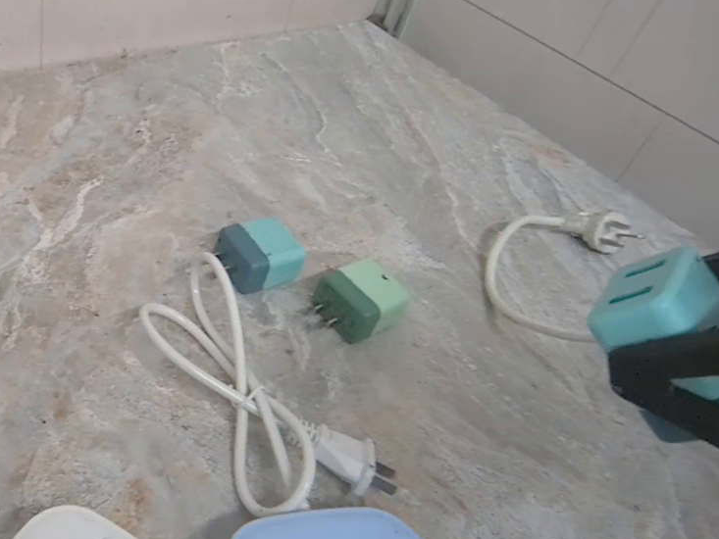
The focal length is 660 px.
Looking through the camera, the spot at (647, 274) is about 25.9 centimeters away.
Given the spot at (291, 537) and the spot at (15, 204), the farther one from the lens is the spot at (15, 204).
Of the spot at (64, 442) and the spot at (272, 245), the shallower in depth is the spot at (64, 442).
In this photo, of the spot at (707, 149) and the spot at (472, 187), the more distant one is the spot at (707, 149).
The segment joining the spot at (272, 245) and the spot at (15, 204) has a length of 18.2 centimeters.
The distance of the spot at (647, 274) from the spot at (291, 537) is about 16.5 centimeters.
